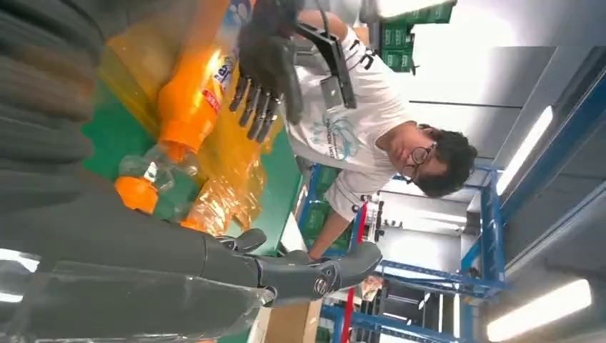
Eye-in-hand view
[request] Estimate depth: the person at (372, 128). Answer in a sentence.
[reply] It's roughly 98.0 centimetres from the lens.
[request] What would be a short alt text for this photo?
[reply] Robot hands near bottles, person watching
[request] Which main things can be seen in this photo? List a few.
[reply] Person, robot hands, orange bottle, clear plastic, blue frame
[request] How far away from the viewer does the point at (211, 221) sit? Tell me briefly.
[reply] About 58.7 centimetres from the camera.
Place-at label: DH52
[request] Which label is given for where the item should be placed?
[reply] The item should be placed at the label DH52.
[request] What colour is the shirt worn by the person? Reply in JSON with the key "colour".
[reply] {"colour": "white"}
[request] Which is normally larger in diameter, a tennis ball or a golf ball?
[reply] A tennis ball is normally larger in diameter than a golf ball.
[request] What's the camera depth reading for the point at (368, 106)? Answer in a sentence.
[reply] That's 95.0 centimetres.
